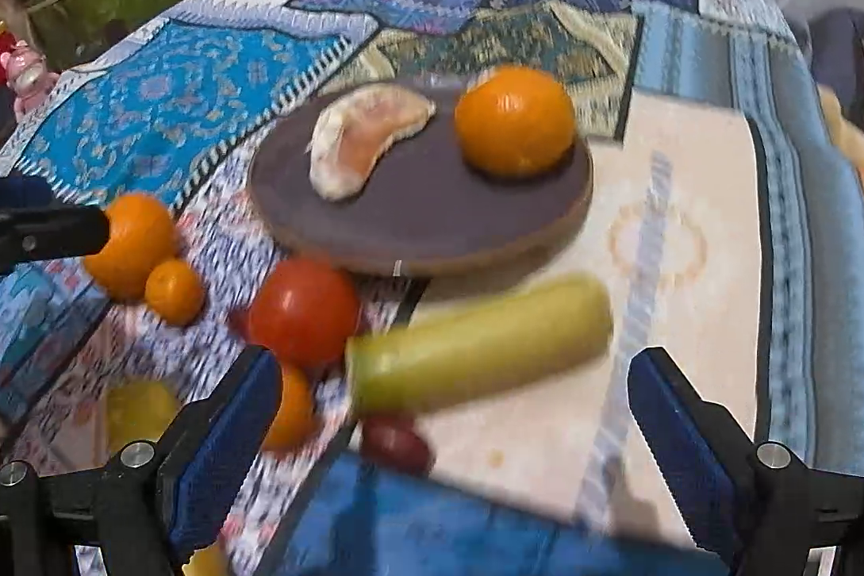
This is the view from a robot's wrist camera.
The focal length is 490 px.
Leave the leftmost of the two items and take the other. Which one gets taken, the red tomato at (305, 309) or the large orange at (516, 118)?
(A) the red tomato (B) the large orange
B
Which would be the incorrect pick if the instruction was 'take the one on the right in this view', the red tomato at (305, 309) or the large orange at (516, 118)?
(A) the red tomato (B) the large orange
A
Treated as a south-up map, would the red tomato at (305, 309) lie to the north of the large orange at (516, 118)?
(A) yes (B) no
A
